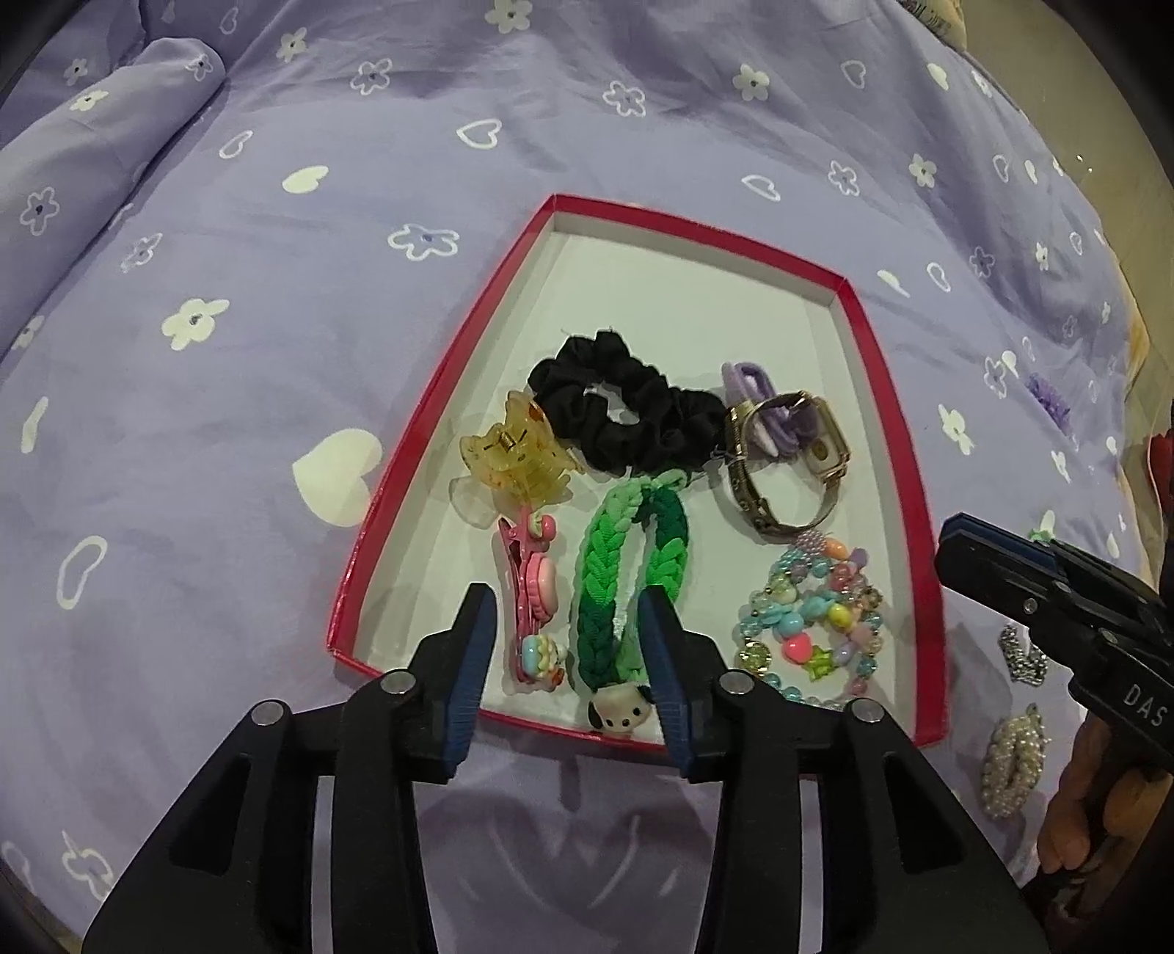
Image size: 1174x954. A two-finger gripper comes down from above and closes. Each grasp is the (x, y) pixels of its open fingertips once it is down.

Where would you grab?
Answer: [[489, 404], [546, 494]]

